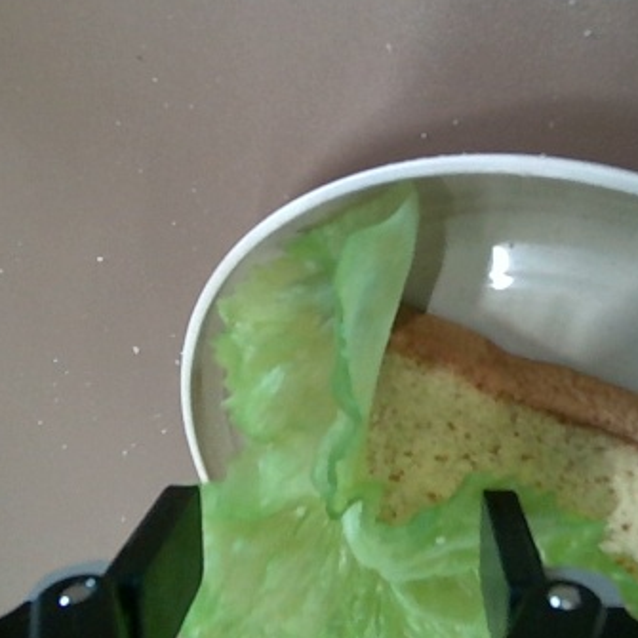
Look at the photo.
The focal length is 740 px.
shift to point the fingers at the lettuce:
0 cm left and 3 cm down.
